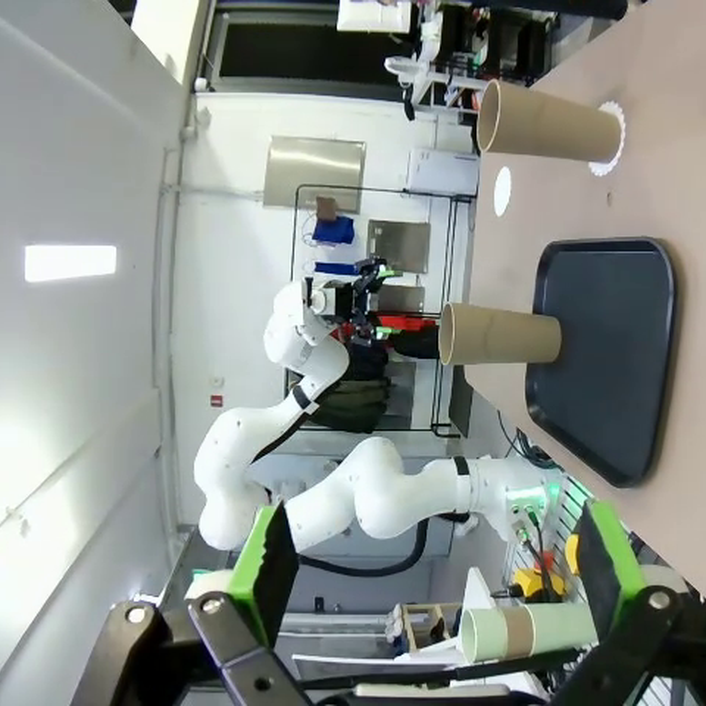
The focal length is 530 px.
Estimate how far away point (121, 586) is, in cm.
309.8
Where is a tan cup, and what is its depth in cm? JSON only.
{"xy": [478, 334], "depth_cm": 68.1}
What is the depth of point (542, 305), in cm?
77.9
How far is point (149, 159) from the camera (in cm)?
328.6
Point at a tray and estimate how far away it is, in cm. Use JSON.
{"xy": [609, 290], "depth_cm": 59.0}
